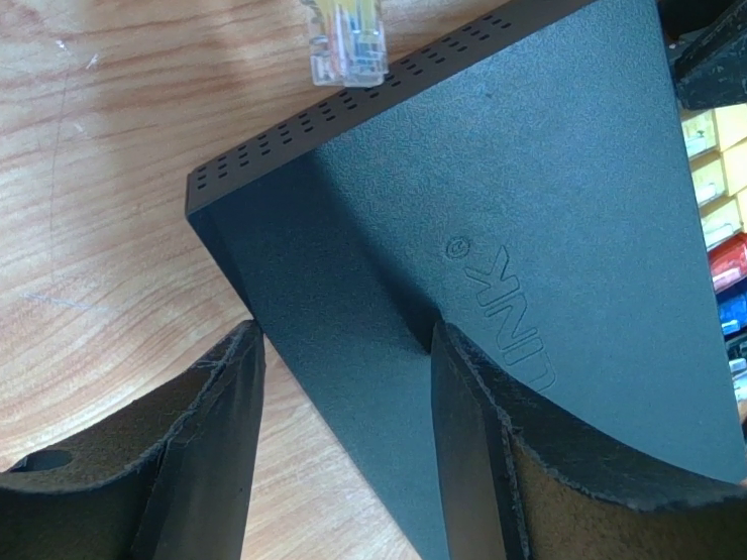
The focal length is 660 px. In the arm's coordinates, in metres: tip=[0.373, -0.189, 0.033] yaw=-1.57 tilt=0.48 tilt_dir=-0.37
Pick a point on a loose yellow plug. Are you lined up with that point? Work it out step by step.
Loose yellow plug: at (340, 8)
Spot straight below the gripper: (347, 339)
Gap right in the image ~ -0.005 m
Gap up in the image ~ 0.071 m
Image right, in the arm's axes = (cos(yaw), sin(yaw)) = (cos(-1.57), sin(-1.57)) = (0.001, -1.000)
Image up, in the arm's axes = (-sin(yaw), cos(yaw)) = (1.000, 0.001)
Move = gap right * image right + gap up * image up = -0.005 * (0.001, -1.000) + 0.071 * (1.000, 0.001) = (0.071, 0.005) m
Target = tip + move = (0.373, -0.189) + (0.071, 0.005) = (0.444, -0.184) m
Distance to move = sqrt(0.071**2 + 0.005**2) = 0.071 m
Lined up (within 0.02 m)? 0.071 >= 0.02, so no
